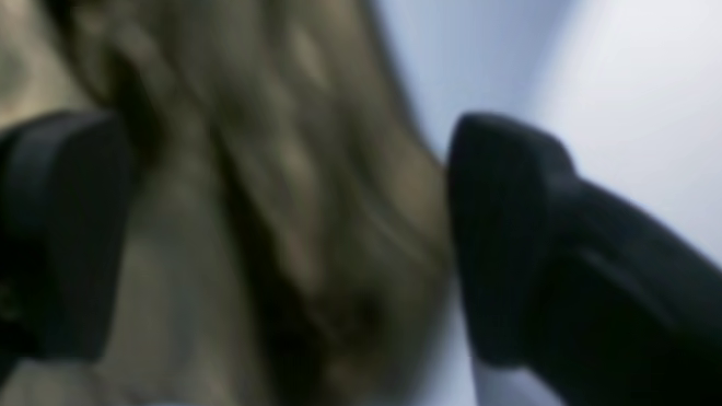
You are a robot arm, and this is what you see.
3D dist point [243, 304] to point [432, 241] - 0.060m
the cloth at [191, 126] depth (from camera) - 0.192m
Euclidean point [347, 395]–the cloth at [191, 126] - 0.097m
dist point [398, 246] to point [310, 49] - 0.069m
point [432, 241] depth - 0.174m
depth to point [347, 395] - 0.176m
point [339, 137] → point [420, 341] length - 0.064m
point [339, 137] z distance from camera - 0.184m
